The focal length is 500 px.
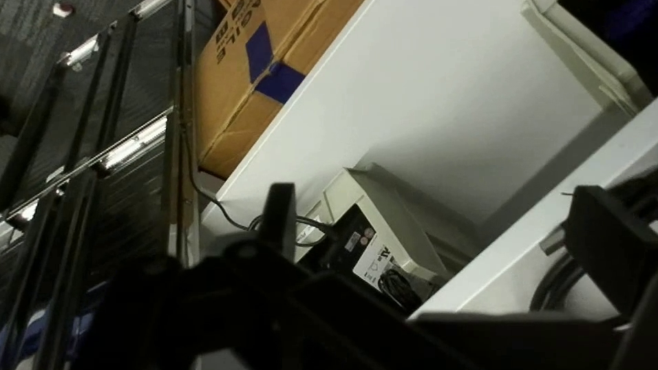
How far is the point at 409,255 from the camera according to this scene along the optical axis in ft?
1.552

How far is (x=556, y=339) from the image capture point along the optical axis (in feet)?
0.295

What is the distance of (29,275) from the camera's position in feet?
2.189

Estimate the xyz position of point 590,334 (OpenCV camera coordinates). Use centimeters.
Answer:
(4.7, 2.7, 9.1)

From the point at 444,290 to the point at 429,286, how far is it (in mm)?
215

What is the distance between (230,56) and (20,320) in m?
0.465

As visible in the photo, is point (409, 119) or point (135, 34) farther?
point (135, 34)

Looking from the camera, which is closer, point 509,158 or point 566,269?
point 566,269

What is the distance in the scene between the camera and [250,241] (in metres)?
0.117

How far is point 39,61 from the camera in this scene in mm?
1669

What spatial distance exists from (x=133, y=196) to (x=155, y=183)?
0.149 feet

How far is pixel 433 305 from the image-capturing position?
11.06 inches

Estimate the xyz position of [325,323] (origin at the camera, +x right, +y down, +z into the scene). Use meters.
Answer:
(0.000, 0.023, 0.084)

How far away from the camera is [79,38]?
1.643 meters

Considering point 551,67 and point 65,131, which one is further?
point 65,131

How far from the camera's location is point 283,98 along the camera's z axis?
2.194 feet

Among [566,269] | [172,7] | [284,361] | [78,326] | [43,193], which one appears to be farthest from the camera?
[172,7]

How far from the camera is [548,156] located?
0.676 meters

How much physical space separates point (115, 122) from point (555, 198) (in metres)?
0.839

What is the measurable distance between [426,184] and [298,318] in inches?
23.41

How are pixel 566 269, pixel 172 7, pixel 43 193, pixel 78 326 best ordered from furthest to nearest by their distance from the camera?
pixel 172 7 > pixel 43 193 > pixel 78 326 > pixel 566 269

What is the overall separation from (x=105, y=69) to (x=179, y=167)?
631mm

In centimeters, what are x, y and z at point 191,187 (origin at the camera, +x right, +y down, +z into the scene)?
(-17.8, 0.3, 65.7)
